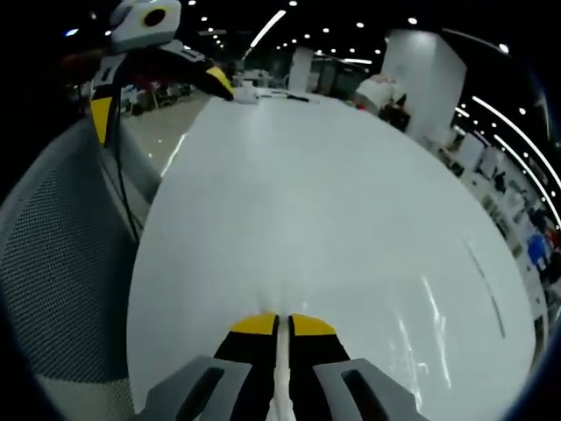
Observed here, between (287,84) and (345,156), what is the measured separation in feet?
18.807

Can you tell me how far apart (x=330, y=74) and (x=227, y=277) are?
614.1 centimetres

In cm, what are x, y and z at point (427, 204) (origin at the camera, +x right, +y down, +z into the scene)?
(33.9, -4.7, 33.2)

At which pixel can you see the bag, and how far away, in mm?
[282, 372], 115 mm

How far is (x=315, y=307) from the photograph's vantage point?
6.23 inches

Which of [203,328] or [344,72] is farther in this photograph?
[344,72]

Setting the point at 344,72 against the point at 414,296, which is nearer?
the point at 414,296

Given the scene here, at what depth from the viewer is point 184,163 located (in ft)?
0.941

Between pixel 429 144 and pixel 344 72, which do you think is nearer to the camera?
pixel 429 144

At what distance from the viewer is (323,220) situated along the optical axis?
23.8cm

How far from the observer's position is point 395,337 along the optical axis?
0.457ft

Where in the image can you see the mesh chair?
(61, 281)

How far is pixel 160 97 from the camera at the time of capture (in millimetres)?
2932

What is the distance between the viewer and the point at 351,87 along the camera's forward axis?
3.930 m

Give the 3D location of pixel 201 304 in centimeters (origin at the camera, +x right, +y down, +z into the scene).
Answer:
(-7.1, 7.1, 14.3)

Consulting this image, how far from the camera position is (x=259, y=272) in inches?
6.92

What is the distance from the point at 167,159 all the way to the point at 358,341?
2.258 metres

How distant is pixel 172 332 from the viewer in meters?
0.119

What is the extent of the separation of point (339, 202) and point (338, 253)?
0.319 feet
